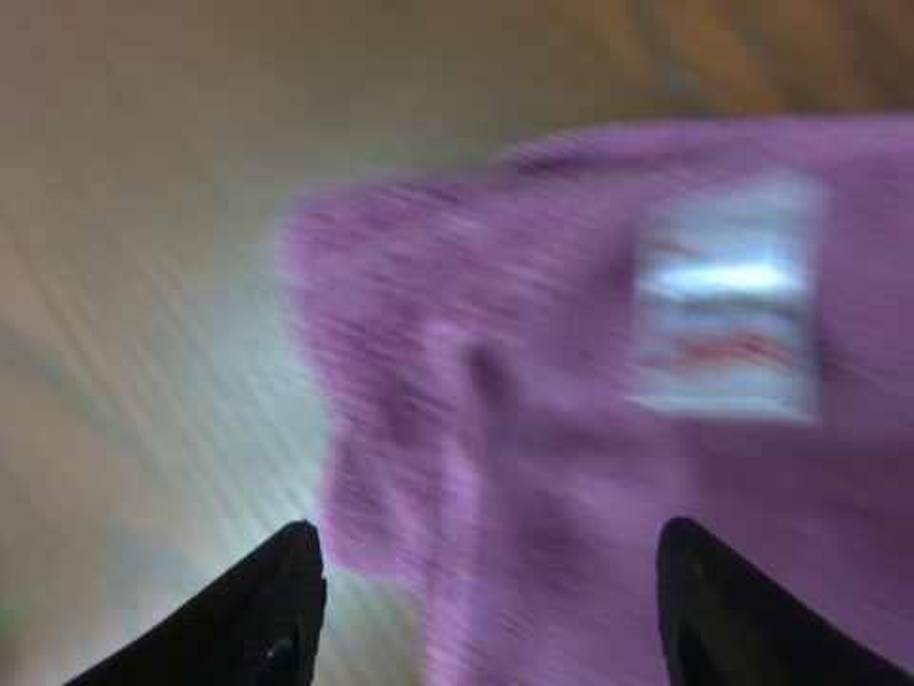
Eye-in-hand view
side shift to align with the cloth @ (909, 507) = right by 9.4 cm
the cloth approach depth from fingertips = 3.6 cm
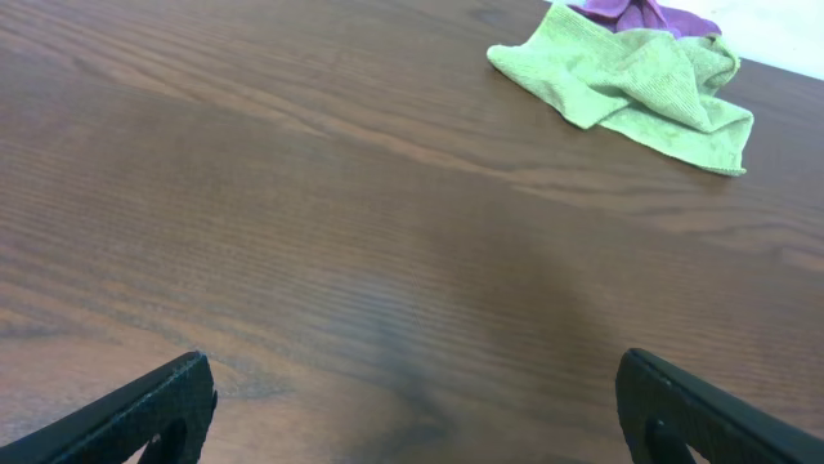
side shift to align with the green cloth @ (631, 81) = right by 19.9 cm
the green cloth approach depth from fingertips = 32.5 cm
